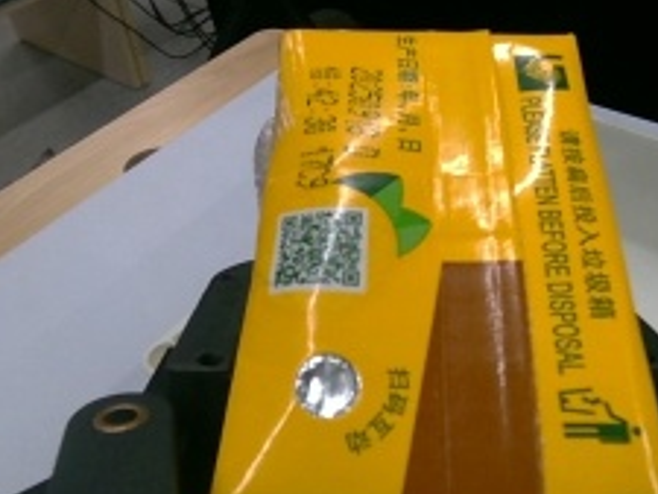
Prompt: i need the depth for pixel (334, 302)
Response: The camera sees pixel (334, 302) at a depth of 0.073 metres.

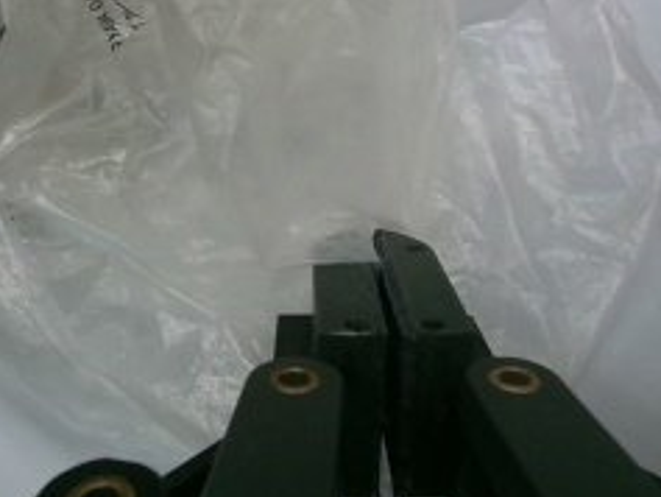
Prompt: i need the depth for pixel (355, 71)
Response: The camera sees pixel (355, 71) at a depth of 0.155 metres.

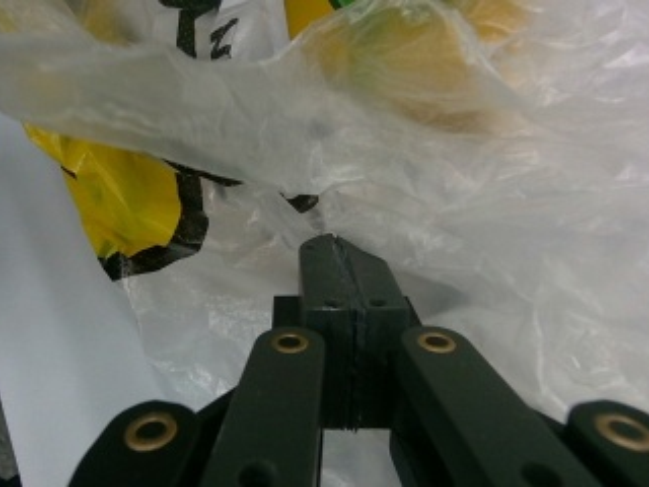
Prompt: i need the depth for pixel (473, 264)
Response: The camera sees pixel (473, 264) at a depth of 0.128 metres.

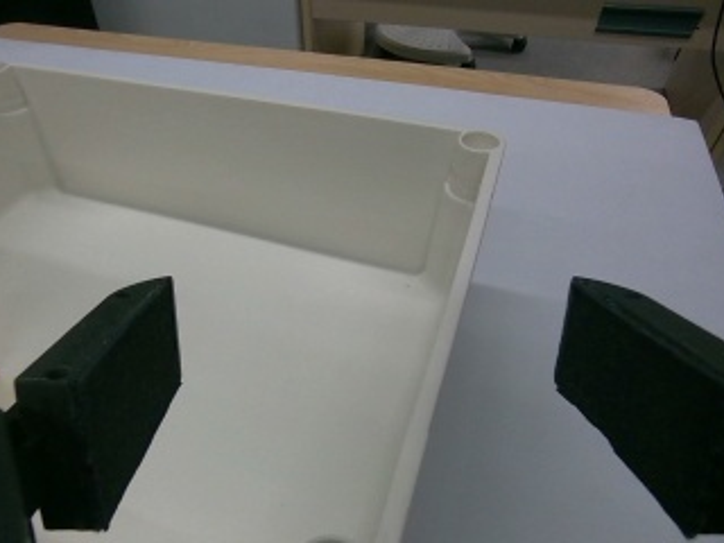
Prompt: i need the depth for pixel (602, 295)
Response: The camera sees pixel (602, 295) at a depth of 0.089 metres.

